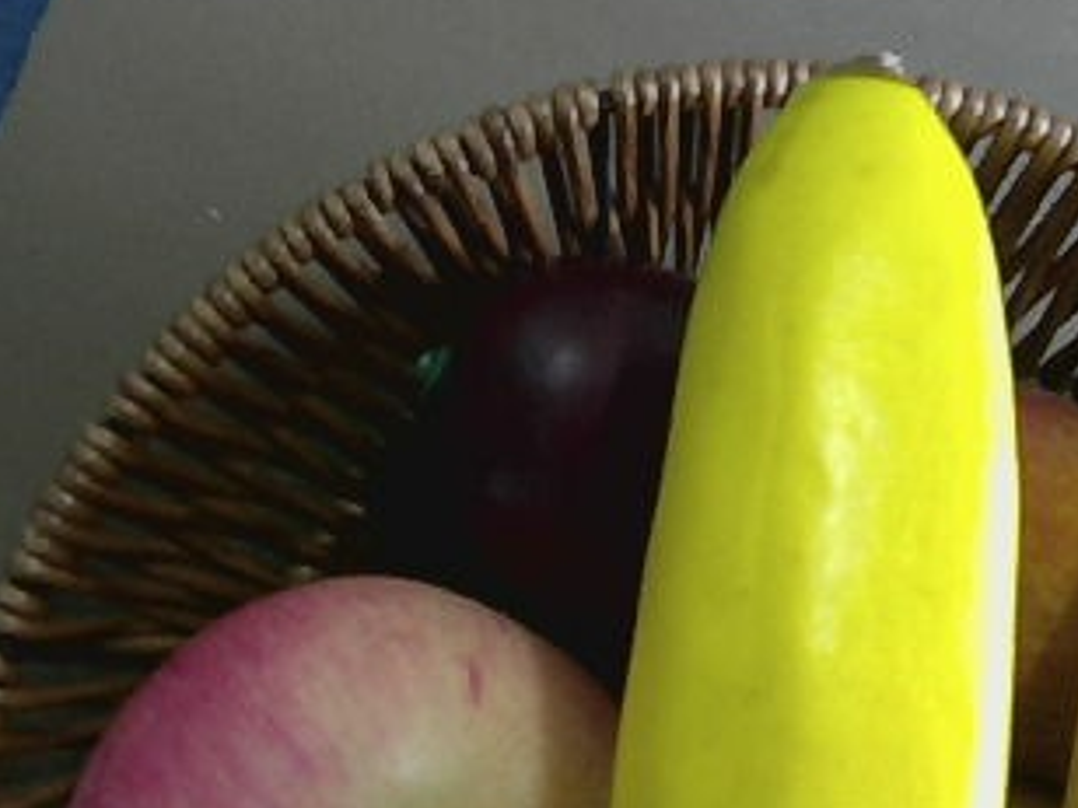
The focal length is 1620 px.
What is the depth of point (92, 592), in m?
0.22
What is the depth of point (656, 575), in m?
0.18
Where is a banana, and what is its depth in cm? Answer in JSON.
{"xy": [813, 767], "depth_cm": 15.9}
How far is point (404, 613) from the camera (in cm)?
19.9
